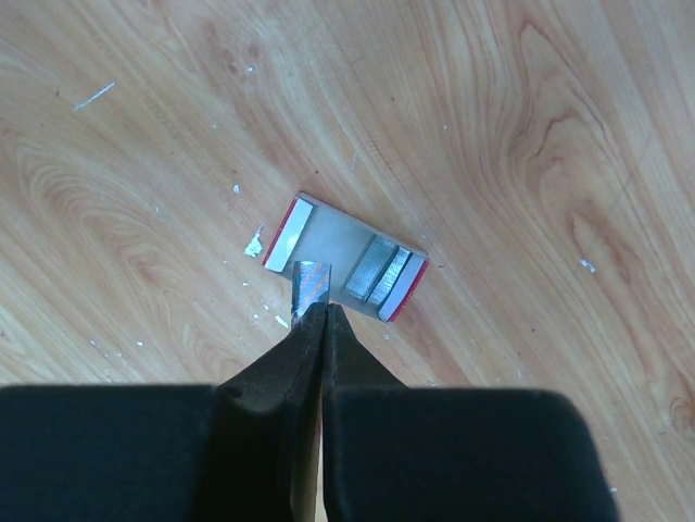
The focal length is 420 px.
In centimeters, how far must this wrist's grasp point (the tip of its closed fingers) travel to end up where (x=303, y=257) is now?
5.3

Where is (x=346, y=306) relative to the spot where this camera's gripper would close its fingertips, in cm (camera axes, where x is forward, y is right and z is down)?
(5.8, 0.8, 0.4)

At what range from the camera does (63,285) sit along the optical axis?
214 millimetres

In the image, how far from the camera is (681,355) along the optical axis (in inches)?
8.52

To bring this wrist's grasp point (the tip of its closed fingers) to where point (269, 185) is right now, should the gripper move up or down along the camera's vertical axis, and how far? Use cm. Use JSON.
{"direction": "up", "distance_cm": 5.3}

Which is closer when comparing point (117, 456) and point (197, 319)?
point (117, 456)

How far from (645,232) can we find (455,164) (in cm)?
9.6

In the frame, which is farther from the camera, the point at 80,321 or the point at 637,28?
the point at 80,321

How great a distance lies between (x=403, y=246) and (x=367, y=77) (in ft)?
0.24

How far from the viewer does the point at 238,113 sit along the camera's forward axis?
18.2 centimetres

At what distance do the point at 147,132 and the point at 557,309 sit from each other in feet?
0.69

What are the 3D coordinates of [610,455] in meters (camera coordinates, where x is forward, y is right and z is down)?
(0.242, 0.154, 0.114)

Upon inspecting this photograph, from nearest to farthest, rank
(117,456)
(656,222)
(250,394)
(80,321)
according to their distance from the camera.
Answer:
(117,456) → (250,394) → (656,222) → (80,321)

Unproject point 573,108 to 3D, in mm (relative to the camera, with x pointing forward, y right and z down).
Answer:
(176, 97, -63)

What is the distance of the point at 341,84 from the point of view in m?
0.18

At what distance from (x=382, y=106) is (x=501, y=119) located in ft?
0.17

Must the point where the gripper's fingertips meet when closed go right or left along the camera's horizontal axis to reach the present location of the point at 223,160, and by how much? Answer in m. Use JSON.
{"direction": "left", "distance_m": 0.048}

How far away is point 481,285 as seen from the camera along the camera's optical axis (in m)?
0.21

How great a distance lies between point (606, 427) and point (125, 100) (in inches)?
11.69

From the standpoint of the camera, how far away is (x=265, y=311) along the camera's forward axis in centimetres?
21.6

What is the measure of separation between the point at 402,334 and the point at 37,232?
0.617 ft

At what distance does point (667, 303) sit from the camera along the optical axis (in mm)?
206

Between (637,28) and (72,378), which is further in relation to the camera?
(72,378)

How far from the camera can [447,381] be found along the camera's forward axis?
0.742ft

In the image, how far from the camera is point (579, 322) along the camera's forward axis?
0.695ft

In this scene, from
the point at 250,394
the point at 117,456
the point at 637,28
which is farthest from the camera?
the point at 637,28

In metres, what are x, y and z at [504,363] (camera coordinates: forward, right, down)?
(0.222, 0.084, 0.056)
